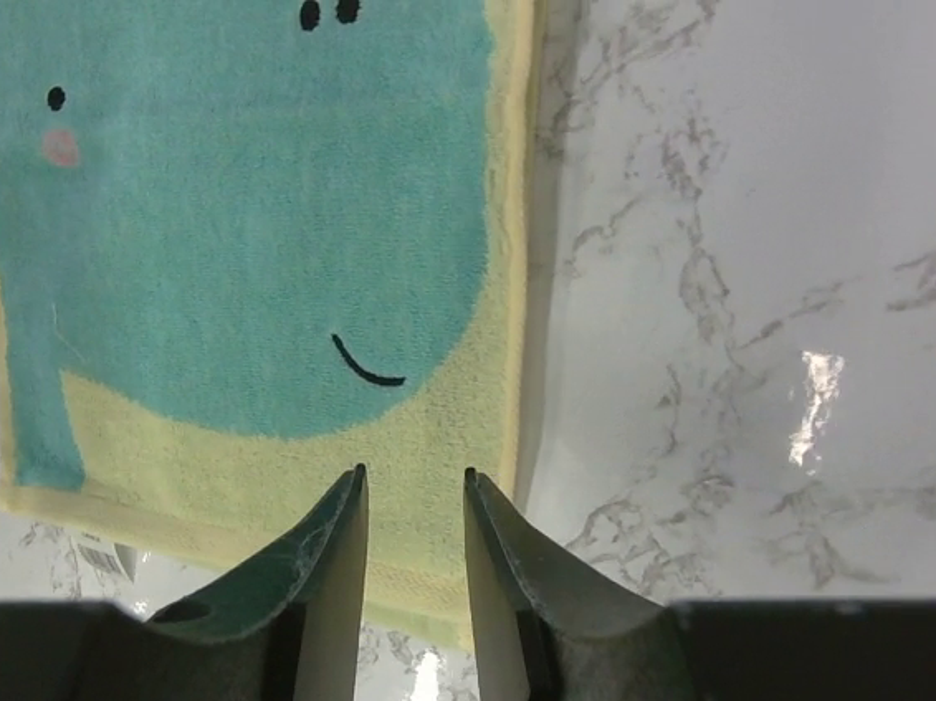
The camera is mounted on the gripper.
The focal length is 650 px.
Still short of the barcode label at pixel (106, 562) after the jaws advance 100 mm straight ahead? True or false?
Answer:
false
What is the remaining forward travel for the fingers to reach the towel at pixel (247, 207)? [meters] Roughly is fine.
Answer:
about 0.11 m
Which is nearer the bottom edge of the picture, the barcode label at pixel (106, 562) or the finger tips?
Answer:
the barcode label at pixel (106, 562)
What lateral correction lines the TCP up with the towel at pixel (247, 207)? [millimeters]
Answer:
56 mm left
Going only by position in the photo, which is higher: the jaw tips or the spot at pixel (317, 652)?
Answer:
the jaw tips
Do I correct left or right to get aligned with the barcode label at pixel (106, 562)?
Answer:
left
